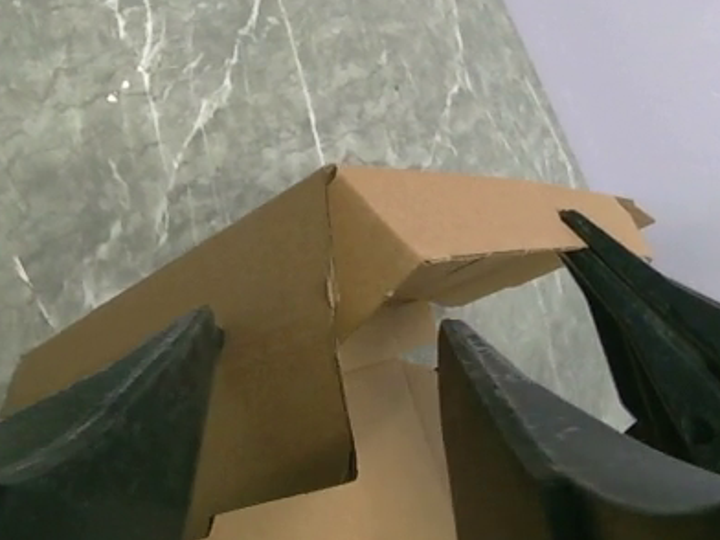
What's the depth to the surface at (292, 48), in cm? about 38.8 cm
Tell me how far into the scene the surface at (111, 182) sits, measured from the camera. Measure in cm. about 26.6 cm
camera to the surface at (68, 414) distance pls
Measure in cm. about 9.2 cm
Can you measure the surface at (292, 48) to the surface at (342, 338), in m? about 0.282 m
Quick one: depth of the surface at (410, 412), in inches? about 14.5 in
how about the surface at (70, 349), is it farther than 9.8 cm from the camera yep
